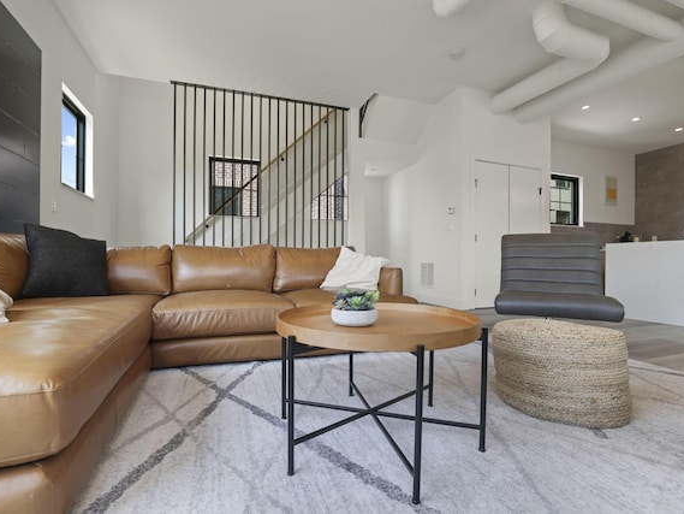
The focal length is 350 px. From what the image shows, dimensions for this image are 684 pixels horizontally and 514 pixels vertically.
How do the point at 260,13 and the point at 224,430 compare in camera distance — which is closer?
the point at 224,430

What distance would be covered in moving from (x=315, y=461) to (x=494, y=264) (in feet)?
13.5

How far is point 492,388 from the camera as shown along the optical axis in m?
1.85

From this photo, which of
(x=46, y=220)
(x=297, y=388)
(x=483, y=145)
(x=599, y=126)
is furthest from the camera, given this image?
(x=599, y=126)

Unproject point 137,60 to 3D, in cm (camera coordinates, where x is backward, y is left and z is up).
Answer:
(-396, 238, 228)

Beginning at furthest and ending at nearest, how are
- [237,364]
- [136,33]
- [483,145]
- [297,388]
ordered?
[483,145]
[136,33]
[237,364]
[297,388]

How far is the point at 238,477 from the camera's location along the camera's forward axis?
1.06 m

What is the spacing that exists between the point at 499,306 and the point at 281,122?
5.08 metres

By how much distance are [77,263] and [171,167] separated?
148 inches

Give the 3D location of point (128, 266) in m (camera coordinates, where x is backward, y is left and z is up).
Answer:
(-2.44, 1.54, -0.07)

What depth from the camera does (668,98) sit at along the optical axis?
15.4 ft

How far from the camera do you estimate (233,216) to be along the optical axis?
208 inches

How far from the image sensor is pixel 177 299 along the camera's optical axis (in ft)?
7.11

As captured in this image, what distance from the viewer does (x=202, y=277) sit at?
2611 millimetres

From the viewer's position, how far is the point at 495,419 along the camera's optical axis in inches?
58.8

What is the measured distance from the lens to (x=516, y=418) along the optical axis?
1.51 m

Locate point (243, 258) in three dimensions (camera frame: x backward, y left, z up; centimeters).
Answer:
(-279, 80, -1)

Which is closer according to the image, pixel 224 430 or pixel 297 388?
pixel 224 430

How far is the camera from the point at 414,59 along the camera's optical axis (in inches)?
152

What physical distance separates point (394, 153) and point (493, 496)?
4933 mm

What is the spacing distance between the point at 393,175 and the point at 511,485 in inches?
254

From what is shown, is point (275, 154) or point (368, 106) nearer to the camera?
point (368, 106)

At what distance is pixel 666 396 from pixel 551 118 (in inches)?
188
